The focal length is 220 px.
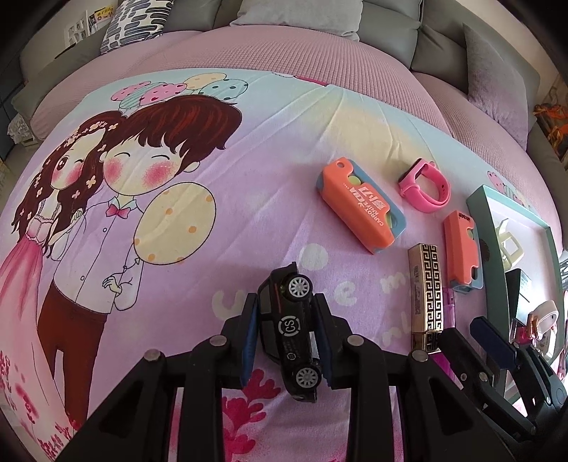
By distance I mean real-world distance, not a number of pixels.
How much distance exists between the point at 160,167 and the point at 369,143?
194 mm

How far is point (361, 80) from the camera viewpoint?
27.9cm

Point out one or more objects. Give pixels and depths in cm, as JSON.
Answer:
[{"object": "black toy car", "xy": [291, 327], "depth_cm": 9.7}]

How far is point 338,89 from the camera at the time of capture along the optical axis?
0.764ft

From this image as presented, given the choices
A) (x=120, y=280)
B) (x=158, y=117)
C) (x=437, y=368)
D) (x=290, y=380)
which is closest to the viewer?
(x=437, y=368)

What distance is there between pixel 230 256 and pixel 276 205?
0.047m

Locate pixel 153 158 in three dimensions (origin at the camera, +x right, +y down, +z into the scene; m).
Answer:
(-0.112, -0.074, 0.154)

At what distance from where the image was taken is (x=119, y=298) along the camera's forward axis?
0.113 meters

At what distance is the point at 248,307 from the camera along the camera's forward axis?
0.105 metres

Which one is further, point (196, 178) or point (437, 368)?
point (196, 178)

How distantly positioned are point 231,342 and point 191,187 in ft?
0.386

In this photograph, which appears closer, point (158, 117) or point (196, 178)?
point (196, 178)

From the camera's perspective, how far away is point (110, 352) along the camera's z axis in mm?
96

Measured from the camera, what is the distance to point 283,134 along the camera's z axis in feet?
0.579

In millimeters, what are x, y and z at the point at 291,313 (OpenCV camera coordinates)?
(4, 32, 99)

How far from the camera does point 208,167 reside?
15.5 cm

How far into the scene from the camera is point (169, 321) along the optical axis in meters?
0.113

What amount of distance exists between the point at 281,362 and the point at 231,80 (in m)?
0.299
